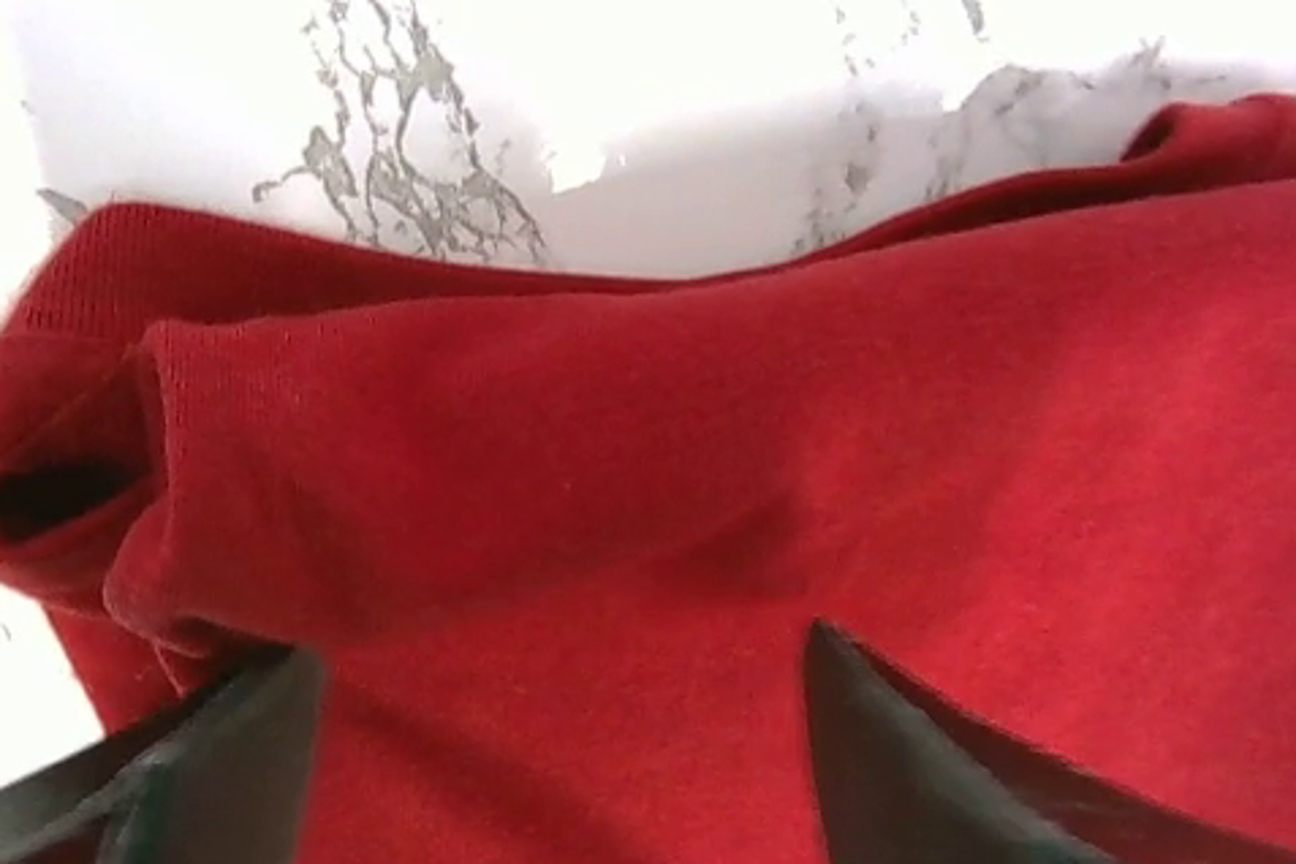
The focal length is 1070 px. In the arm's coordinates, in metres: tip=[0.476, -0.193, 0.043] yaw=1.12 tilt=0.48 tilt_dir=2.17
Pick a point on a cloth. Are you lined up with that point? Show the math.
Cloth: pixel (1069, 433)
Going straight down, the gripper lands at: (552, 645)
Error right in the picture ≈ 0.071 m
Error up in the picture ≈ 0.029 m
Picture right, in the arm's axes = (cos(yaw), sin(yaw)) = (cos(1.12), sin(1.12)) = (0.436, 0.900)
Picture up, in the arm's axes = (-sin(yaw), cos(yaw)) = (-0.900, 0.436)
Move = error right · picture right + error up · picture up = 0.071 · (0.436, 0.900) + 0.029 · (-0.900, 0.436) = (0.005, 0.077) m
New position = tip + move = (0.476, -0.193) + (0.005, 0.077) = (0.481, -0.116) m
Distance to move = √(0.005² + 0.077²) = 0.077 m
Lined up (within 0.02 m)? 0.077 ≥ 0.02, so no
